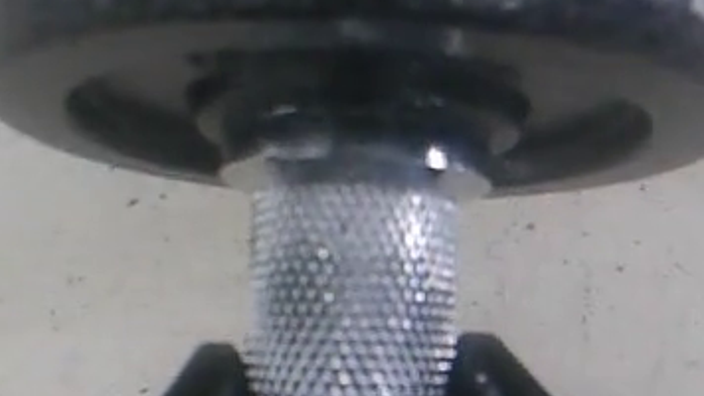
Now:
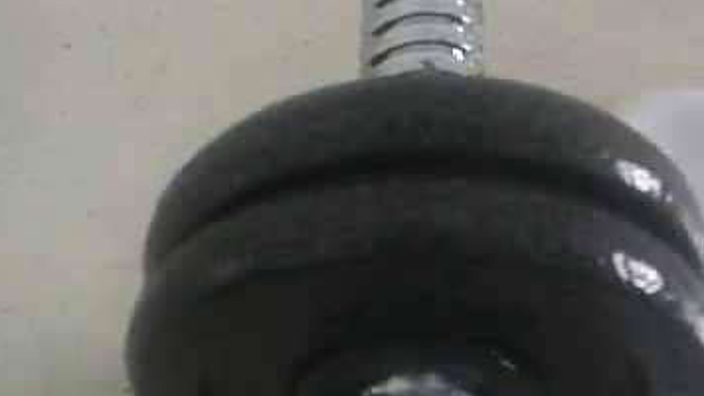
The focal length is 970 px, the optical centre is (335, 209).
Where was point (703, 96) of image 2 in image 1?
out of view
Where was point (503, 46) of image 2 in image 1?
out of view
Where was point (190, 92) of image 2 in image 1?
out of view
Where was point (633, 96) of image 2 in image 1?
out of view
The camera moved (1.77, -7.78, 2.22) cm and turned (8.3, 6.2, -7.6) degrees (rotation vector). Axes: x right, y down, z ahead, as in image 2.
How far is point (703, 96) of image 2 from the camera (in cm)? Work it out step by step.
In image 1: out of view, so can't triangulate
Depth ~ 21.3 cm
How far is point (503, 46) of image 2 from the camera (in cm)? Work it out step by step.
In image 1: out of view, so can't triangulate
Depth ~ 21.9 cm
